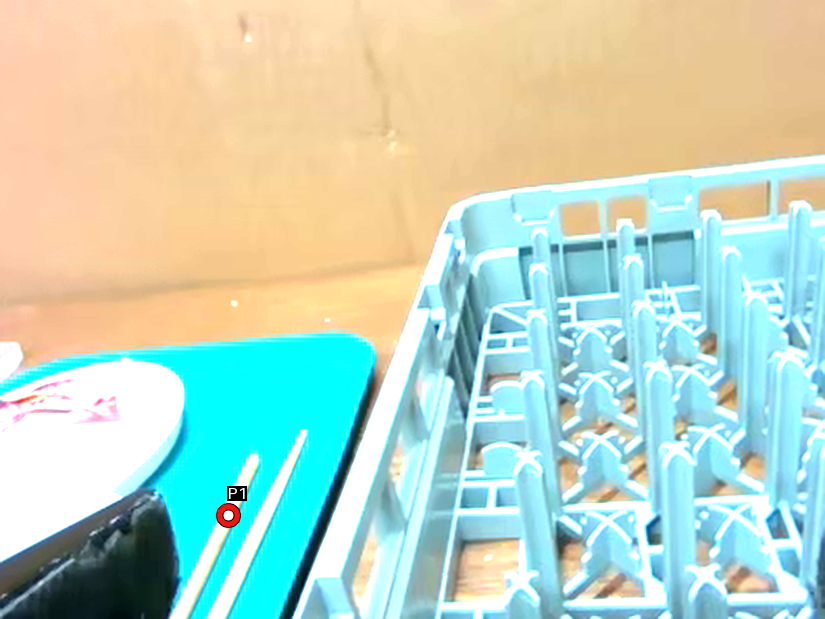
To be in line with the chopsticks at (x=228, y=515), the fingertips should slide 14.4 cm left.
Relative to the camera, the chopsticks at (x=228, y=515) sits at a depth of 36.1 cm.
